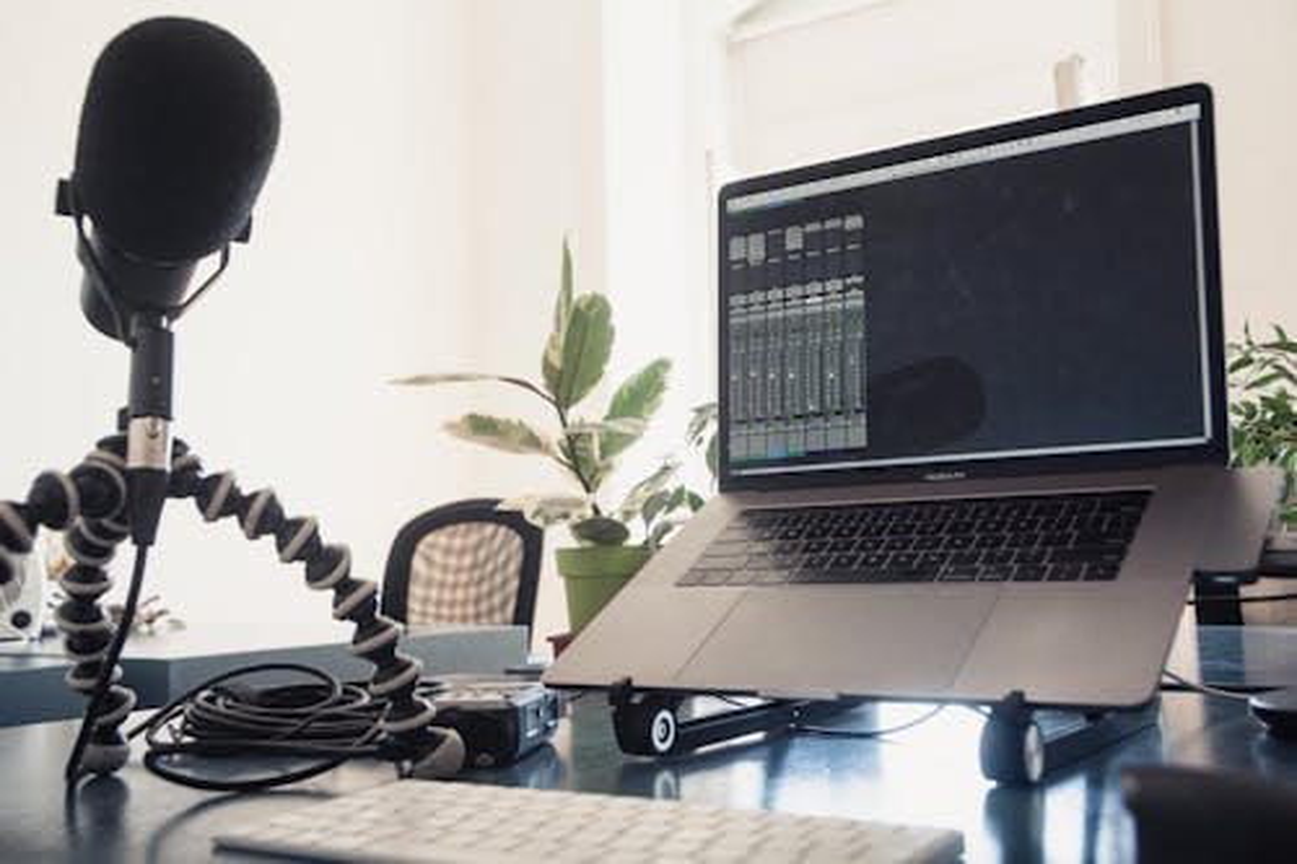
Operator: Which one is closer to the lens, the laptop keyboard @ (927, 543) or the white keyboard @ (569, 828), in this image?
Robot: white keyboard
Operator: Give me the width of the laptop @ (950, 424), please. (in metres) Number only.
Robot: 0.319
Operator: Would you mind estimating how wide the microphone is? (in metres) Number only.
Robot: 0.087
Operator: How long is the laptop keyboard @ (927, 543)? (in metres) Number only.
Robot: 0.240
